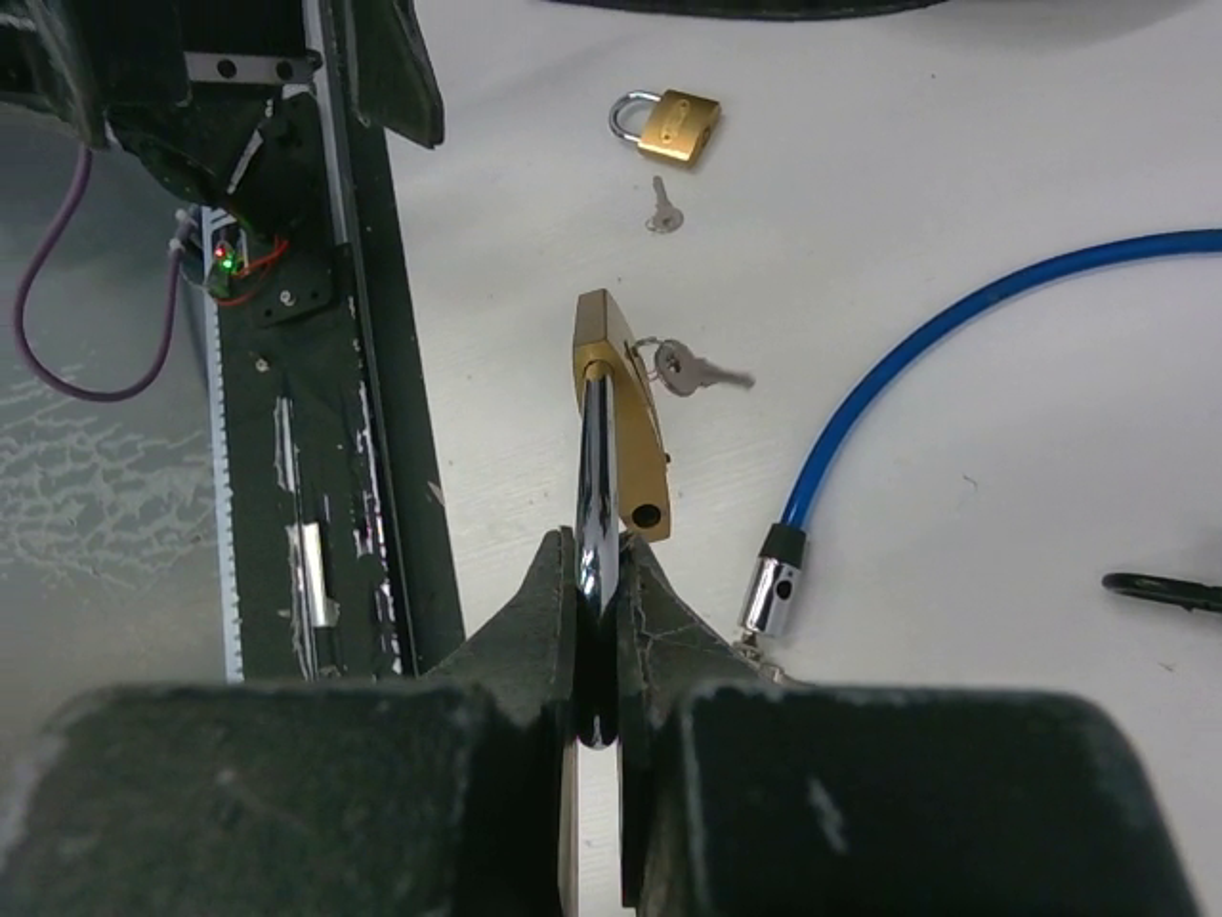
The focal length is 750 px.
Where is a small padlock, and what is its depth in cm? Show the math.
Position in the image: (680, 123)
Edge pixels: (652, 157), (672, 89)
Size in the image = sqrt((672 - 652)^2 + (157 - 89)^2) = 71 px
Real size: about 4.9 cm
Distance = focal length * real size / size in the image = 750 * 4.9 / 71 = 51.8 cm
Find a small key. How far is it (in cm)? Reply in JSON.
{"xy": [669, 218], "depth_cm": 49.0}
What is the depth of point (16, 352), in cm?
62.0
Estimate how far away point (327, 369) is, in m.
0.530
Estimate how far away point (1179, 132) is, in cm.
41.8
